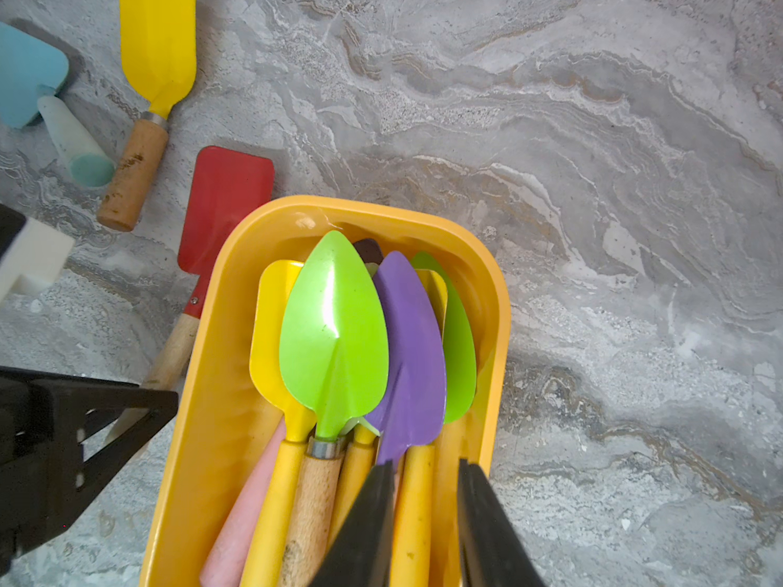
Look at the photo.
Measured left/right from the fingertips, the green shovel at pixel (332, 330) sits 54 mm left.
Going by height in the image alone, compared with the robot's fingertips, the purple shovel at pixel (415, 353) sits higher.
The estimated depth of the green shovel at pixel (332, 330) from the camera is 192 mm.
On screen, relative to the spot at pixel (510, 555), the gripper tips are higher.
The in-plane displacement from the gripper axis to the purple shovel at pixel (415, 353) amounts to 9 mm left and 30 mm down.
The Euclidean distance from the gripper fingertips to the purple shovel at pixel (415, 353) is 98 mm.
